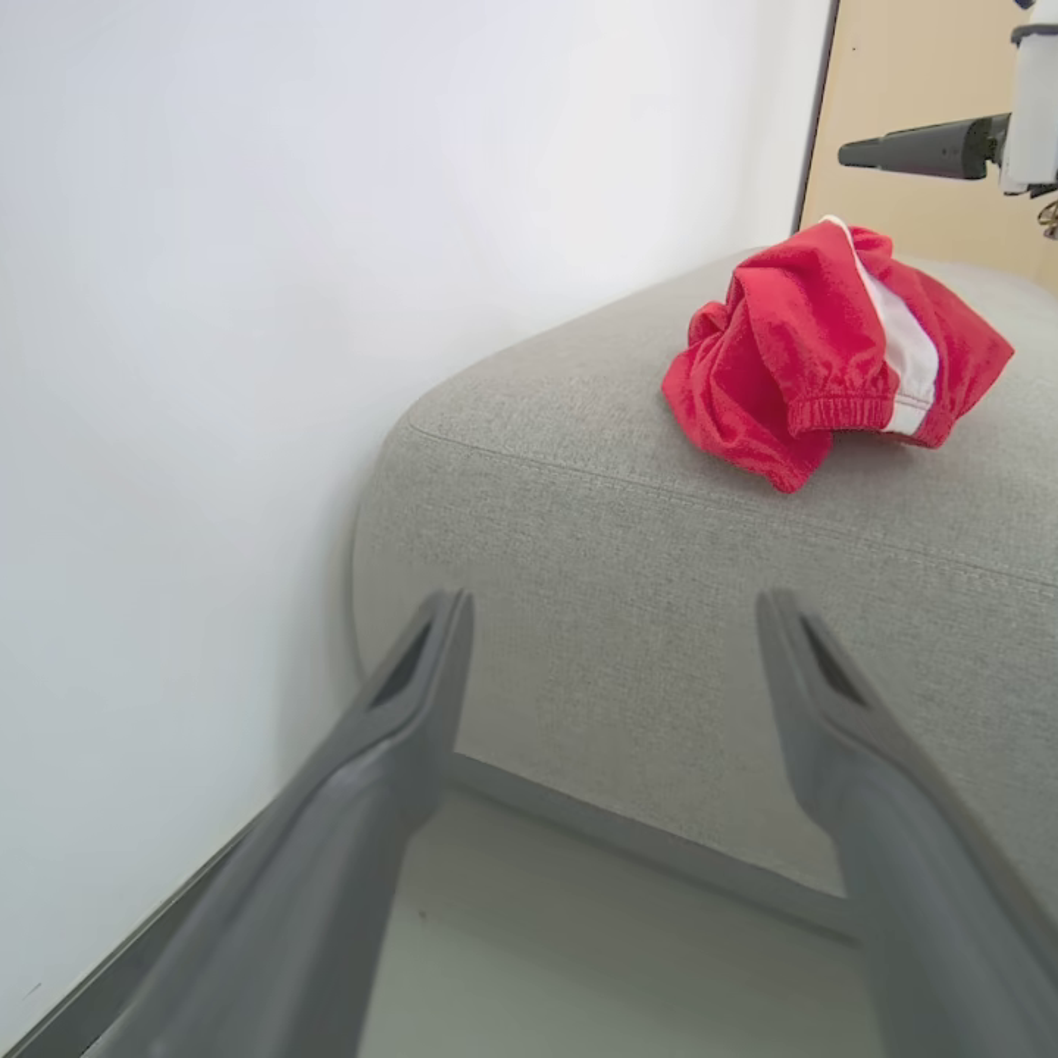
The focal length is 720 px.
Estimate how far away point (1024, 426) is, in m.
0.42
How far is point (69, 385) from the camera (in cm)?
31.6
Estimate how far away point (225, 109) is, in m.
0.34
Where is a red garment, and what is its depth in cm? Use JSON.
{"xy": [842, 347], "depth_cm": 33.6}
